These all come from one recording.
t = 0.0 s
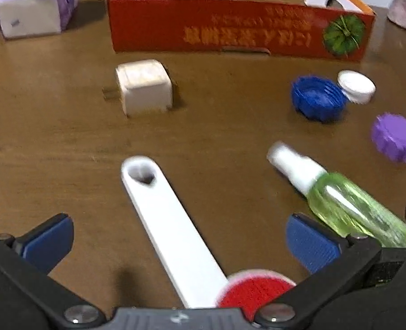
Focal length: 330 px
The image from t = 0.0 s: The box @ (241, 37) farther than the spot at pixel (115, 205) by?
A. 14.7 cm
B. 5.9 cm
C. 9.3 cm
A
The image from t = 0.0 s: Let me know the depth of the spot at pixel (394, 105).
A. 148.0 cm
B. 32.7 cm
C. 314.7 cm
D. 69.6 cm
B
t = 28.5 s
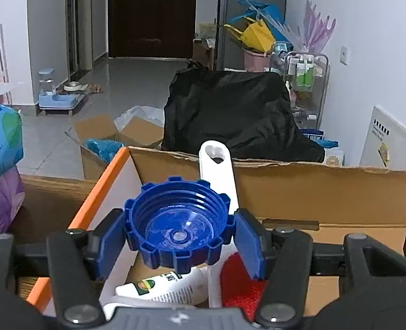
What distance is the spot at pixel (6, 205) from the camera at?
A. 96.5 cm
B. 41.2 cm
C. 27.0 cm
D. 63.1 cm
C
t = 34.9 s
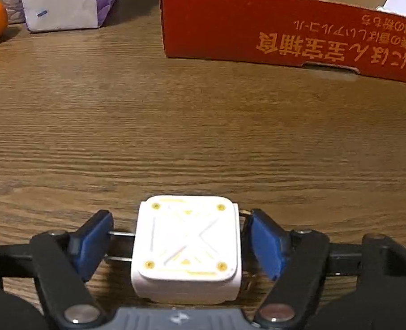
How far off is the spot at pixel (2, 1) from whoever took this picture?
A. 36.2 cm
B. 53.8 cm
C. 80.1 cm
A
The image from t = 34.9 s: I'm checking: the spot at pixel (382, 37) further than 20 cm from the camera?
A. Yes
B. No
A
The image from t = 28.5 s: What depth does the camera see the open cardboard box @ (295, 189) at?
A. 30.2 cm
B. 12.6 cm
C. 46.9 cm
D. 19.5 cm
A
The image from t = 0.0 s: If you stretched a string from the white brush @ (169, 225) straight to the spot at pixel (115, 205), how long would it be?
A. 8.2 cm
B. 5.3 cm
B
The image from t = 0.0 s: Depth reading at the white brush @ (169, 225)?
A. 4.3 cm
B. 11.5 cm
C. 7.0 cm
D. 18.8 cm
D
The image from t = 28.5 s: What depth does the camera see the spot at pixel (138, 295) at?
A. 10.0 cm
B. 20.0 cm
B
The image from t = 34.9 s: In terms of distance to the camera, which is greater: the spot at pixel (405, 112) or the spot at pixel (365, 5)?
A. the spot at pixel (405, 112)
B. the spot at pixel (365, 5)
B
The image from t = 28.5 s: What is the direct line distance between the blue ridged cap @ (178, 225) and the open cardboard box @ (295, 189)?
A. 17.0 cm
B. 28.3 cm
A
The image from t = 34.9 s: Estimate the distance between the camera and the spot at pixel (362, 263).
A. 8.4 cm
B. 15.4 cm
A
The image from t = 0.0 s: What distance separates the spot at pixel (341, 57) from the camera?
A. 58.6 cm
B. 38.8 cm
B
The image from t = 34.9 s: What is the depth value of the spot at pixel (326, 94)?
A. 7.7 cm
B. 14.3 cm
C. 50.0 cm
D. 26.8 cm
D
